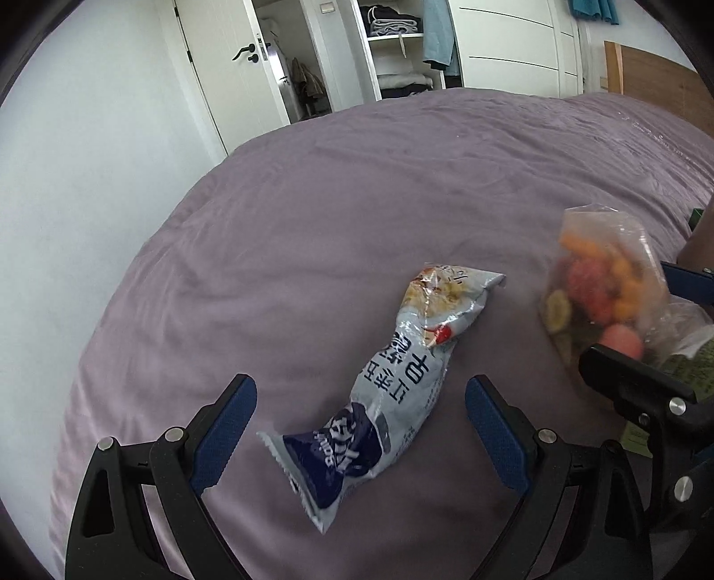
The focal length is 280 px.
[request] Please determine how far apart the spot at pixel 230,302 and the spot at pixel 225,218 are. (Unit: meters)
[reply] Around 0.176 meters, point to point.
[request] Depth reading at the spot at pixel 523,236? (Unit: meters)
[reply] Roughly 0.168 meters.
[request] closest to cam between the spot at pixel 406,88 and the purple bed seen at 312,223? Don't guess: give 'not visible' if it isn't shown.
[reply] The purple bed seen at 312,223 is closer to the camera.
